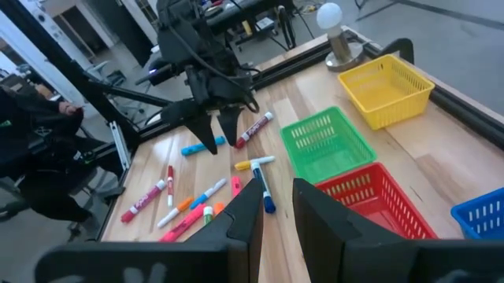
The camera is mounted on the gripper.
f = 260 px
Q1. Please say whether the blue basket at (478, 215) lies to the right of the robot's hand.
A1. yes

Q2. Say whether I should move up or down, in my camera's view, to point at the blue basket at (478, 215). Reply in plain English.
A2. Down, in the image.

Q3. How far forward must the end effector still travel before its fingertips come level with the blue basket at (478, 215)? Reply in plain English.
A3. Roughly 12.6 centimeters.

